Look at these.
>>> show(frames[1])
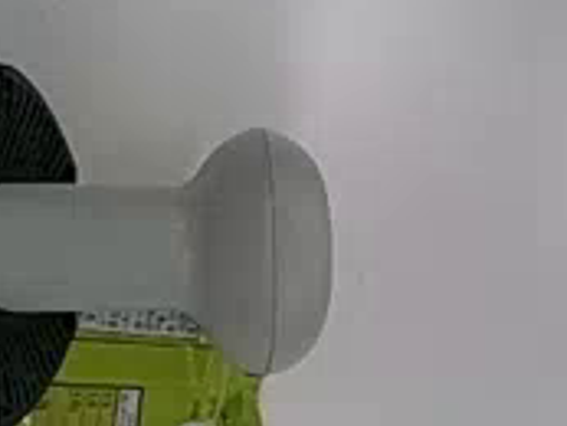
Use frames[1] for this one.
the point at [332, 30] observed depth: 364 mm
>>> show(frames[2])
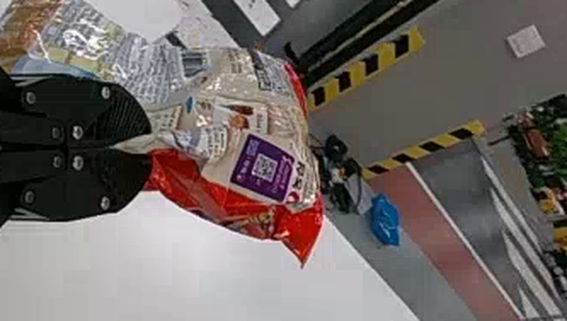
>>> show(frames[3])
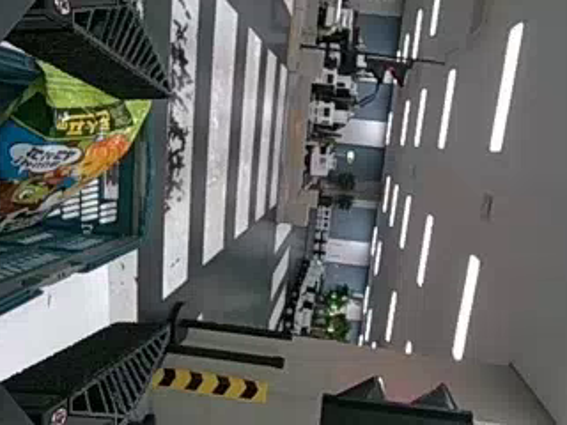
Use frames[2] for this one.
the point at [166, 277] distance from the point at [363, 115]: 2030 mm
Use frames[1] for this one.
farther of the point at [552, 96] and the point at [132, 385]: the point at [552, 96]
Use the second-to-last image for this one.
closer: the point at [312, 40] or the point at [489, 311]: the point at [312, 40]
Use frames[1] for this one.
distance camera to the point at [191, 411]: 239 mm
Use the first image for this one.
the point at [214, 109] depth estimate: 323 mm
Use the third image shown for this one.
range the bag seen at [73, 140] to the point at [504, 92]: 4321 mm
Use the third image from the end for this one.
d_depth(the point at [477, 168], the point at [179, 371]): 178 mm
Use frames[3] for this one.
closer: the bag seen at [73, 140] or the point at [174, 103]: the bag seen at [73, 140]
